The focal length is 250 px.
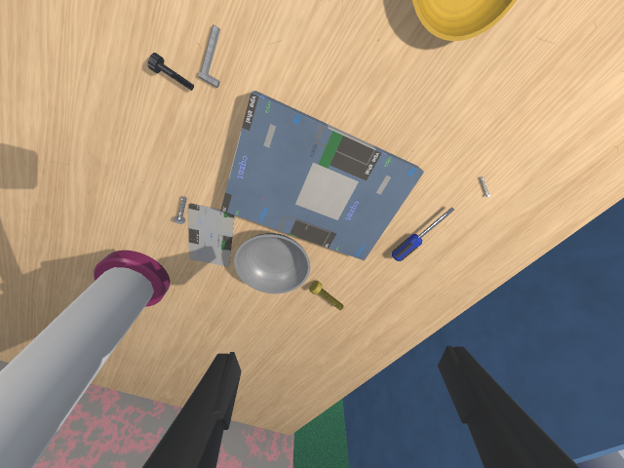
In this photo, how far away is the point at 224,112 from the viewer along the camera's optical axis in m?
0.244

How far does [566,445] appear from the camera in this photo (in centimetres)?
37.3

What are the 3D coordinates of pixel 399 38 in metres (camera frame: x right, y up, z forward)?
(0.075, 0.167, 0.214)

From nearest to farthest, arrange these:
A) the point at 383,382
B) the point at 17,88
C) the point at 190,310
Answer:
the point at 17,88
the point at 190,310
the point at 383,382

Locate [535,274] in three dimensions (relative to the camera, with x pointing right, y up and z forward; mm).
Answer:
(459, -83, 512)

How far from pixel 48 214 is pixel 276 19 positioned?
1.121ft

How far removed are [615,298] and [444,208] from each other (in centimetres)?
36.8

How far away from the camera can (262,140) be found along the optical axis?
9.36 inches

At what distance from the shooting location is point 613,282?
410mm

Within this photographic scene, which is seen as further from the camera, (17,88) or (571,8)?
(17,88)

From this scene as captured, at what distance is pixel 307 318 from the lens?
403 millimetres

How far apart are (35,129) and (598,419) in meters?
0.791

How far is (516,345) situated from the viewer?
484 millimetres

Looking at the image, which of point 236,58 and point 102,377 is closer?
point 236,58

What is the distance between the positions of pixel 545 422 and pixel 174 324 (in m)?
0.623

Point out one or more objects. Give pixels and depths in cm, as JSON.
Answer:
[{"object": "bowl", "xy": [272, 263], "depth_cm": 33.8}, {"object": "bolt", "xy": [317, 289], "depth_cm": 34.5}, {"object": "book", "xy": [314, 179], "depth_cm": 25.8}, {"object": "hex key", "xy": [210, 57], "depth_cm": 21.6}, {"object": "card", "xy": [210, 234], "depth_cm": 31.7}, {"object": "screwdriver", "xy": [415, 240], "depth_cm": 30.5}]

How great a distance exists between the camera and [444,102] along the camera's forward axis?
0.240 meters

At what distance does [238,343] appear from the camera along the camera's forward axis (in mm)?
438
